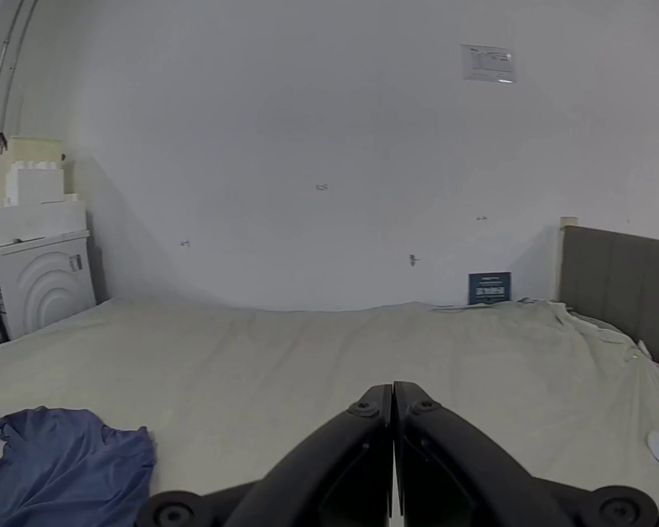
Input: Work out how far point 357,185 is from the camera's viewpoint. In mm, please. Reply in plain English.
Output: The distance from the camera to point 357,185 is 1149 mm.
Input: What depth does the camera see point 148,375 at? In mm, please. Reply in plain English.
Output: The z-distance from the camera to point 148,375 is 700 mm.
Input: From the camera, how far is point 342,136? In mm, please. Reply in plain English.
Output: Seen from the camera, point 342,136 lies at a depth of 1126 mm.
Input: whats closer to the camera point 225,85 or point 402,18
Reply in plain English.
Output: Of point 402,18 and point 225,85, the one nearer the lens is point 402,18.
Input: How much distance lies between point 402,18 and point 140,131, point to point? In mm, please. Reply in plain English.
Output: The estimated distance from point 140,131 to point 402,18 is 1293 mm.
